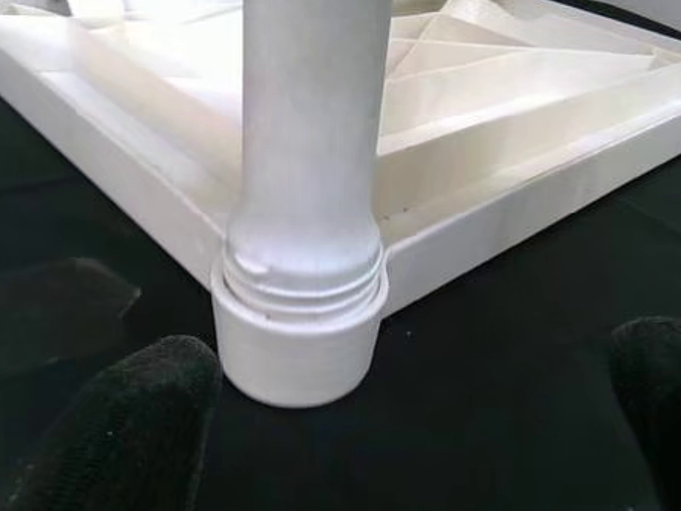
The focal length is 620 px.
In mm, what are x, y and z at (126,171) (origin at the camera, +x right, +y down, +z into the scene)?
(-85, -33, 249)

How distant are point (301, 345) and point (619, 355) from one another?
94mm

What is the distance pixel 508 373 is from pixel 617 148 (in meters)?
0.162

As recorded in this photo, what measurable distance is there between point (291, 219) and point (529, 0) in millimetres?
497

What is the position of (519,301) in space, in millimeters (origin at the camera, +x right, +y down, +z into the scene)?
(72, 19, 242)

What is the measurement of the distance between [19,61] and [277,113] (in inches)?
8.90

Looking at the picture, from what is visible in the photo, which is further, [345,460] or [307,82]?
[345,460]

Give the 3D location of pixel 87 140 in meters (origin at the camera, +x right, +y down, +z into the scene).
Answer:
(-0.109, -0.049, 0.270)

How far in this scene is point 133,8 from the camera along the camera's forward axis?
383mm

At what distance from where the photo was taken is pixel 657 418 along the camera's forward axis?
8.3cm

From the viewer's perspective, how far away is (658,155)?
0.360m

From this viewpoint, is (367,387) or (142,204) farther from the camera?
(142,204)

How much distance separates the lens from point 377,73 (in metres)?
0.147

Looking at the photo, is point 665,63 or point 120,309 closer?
point 120,309

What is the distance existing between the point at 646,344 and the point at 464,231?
5.86 inches

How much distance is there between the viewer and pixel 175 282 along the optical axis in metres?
0.225

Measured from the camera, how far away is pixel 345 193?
0.160 meters

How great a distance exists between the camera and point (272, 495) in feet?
0.517

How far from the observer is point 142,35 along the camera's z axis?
1.192 feet

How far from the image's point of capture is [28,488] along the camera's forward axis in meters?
0.062

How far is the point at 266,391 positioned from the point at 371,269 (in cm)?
4.7

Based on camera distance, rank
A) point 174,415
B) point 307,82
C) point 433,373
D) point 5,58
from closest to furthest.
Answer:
point 174,415, point 307,82, point 433,373, point 5,58

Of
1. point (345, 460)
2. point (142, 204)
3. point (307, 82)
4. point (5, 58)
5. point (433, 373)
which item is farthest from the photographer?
point (5, 58)
